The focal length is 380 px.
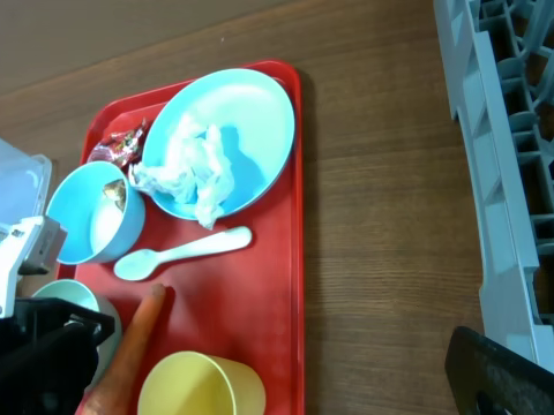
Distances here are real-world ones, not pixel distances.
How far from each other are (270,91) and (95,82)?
1.038 feet

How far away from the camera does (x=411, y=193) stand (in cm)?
33.5

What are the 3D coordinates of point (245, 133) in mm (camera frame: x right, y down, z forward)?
(-35, -82, 415)

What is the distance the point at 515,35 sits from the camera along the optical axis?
0.328 m

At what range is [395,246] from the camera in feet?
1.061

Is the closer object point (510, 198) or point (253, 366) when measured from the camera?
point (510, 198)

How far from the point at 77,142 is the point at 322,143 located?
359 millimetres

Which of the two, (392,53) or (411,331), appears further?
(392,53)

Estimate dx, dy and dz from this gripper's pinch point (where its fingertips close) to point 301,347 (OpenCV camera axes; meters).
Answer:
(0.023, 0.083, 0.220)

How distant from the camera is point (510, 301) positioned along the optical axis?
0.216 meters

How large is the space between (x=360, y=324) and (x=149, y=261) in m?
0.223

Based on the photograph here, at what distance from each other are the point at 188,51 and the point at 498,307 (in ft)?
1.524

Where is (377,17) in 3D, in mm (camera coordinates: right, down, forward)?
(112, -210, 415)

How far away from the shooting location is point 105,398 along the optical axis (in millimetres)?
329

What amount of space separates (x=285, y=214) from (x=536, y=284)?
20.8 centimetres

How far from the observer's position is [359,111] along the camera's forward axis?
382mm

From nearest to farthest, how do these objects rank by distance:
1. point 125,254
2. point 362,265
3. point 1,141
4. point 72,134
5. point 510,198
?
1. point 510,198
2. point 362,265
3. point 125,254
4. point 1,141
5. point 72,134

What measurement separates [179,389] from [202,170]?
200 millimetres

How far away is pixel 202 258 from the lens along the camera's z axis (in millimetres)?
383

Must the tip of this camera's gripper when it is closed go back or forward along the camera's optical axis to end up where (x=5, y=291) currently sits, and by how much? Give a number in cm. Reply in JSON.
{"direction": "forward", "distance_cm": 15.6}

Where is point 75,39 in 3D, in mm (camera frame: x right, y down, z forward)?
(-292, -244, 531)

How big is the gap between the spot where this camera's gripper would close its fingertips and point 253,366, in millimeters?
256

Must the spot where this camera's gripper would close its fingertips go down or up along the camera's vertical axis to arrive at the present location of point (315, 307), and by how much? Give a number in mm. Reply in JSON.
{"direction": "down", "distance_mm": 53}

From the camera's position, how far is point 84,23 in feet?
1.655

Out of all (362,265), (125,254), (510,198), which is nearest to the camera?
(510,198)

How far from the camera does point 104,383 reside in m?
0.336
